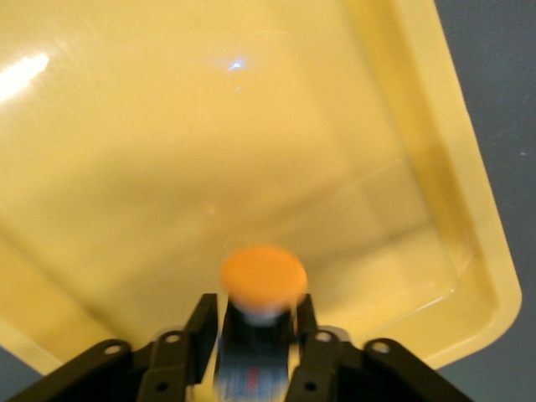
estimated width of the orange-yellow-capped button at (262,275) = 0.037 m
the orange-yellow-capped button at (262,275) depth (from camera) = 0.140 m
